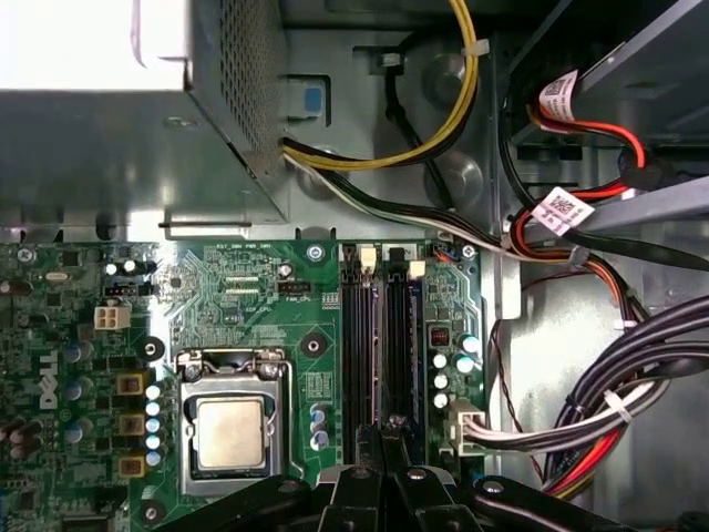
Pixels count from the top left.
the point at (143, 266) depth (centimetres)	20
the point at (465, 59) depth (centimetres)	15
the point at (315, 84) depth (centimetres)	22
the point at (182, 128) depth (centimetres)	8
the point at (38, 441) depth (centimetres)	20
